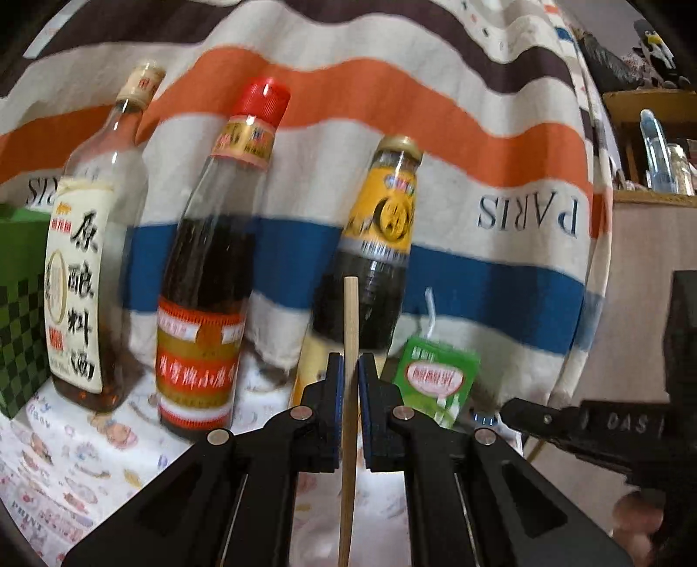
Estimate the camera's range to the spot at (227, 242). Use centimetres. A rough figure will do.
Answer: Somewhere near 14 cm.
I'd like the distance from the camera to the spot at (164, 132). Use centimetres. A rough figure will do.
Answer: 13 cm from the camera.
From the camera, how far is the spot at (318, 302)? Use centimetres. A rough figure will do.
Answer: Somewhere near 17 cm.
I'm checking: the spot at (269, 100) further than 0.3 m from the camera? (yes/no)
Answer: No.
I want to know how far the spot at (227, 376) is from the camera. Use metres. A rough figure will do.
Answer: The spot at (227, 376) sits about 0.16 m away.
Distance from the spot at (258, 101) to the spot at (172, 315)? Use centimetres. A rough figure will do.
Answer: roughly 14 cm
